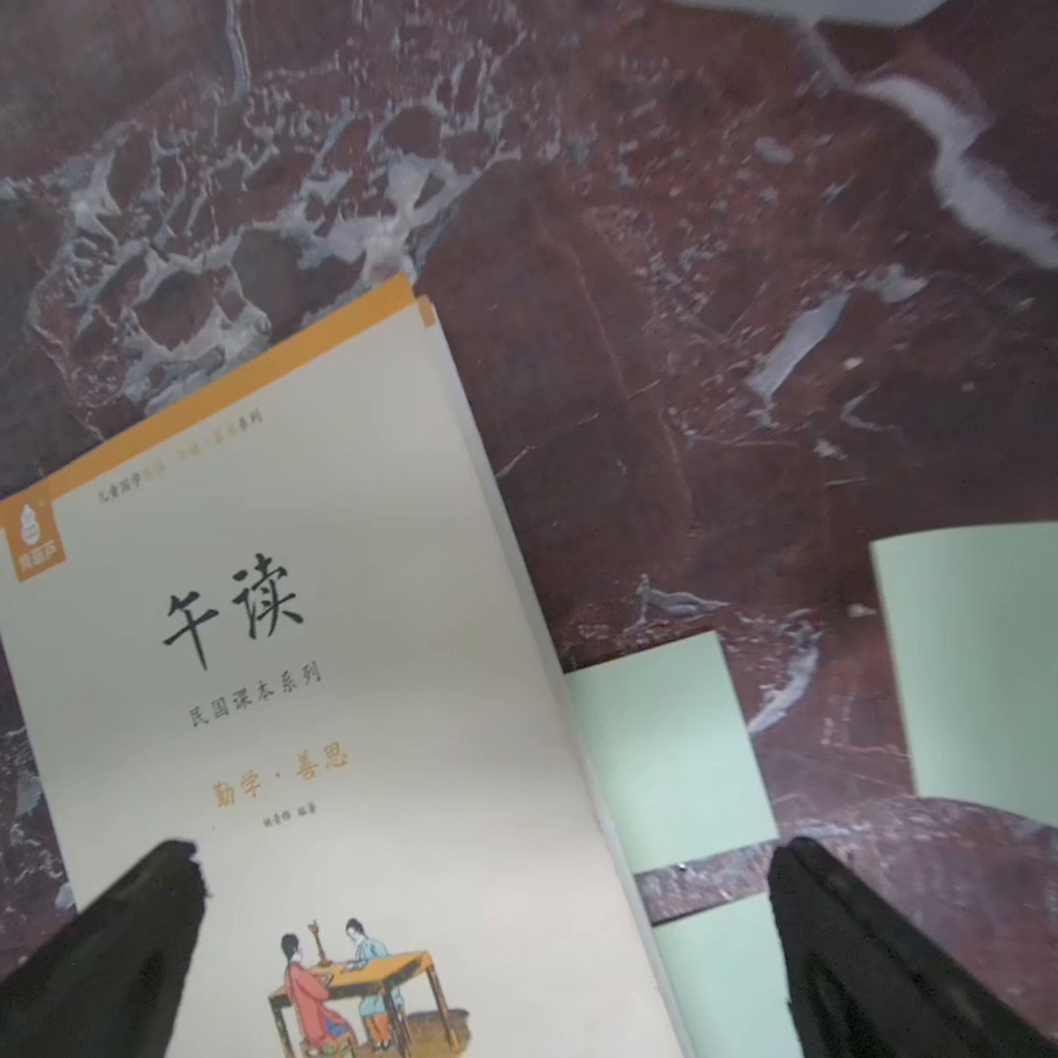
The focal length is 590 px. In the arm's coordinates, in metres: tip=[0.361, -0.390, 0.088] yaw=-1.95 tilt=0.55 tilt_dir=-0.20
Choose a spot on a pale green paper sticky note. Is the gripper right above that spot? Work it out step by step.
Pale green paper sticky note: at (659, 714)
Where the gripper would land: (513, 738)
Offset right in the image ≈ 0.039 m
Offset up in the image ≈ 0.008 m
Image right, in the arm's axes = (cos(yaw), sin(yaw)) = (cos(-1.95), sin(-1.95)) = (-0.370, -0.929)
Image up, in the arm's axes = (-sin(yaw), cos(yaw)) = (0.929, -0.370)
Move = offset right × image right + offset up × image up = 0.039 × (-0.370, -0.929) + 0.008 × (0.929, -0.370) = (-0.007, -0.039) m
New position = tip + move = (0.361, -0.390) + (-0.007, -0.039) = (0.354, -0.429) m
Length of the move = √((-0.007)² + (-0.039)²) = 0.040 m
Lined up (within 0.02 m)? 0.040 ≥ 0.02, so no
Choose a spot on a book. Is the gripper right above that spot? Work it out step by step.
Book: at (283, 659)
Where the gripper would land: (513, 738)
Offset right in the image ≈ -0.068 m
Offset up in the image ≈ 0.019 m
Image right, in the arm's axes = (cos(yaw), sin(yaw)) = (cos(-1.95), sin(-1.95)) = (-0.370, -0.929)
Image up, in the arm's axes = (-sin(yaw), cos(yaw)) = (0.929, -0.370)
Move = offset right × image right + offset up × image up = -0.068 × (-0.370, -0.929) + 0.019 × (0.929, -0.370) = (0.043, 0.056) m
New position = tip + move = (0.361, -0.390) + (0.043, 0.056) = (0.404, -0.334) m
Length of the move = √(0.043² + 0.056²) = 0.071 m
Lined up (within 0.02 m)? 0.071 ≥ 0.02, so no
